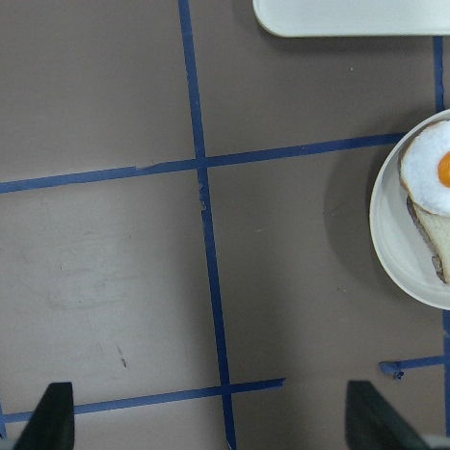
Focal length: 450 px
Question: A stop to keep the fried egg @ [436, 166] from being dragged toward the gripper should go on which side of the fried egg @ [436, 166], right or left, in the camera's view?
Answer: left

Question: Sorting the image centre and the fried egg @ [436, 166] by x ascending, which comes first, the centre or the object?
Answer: the centre

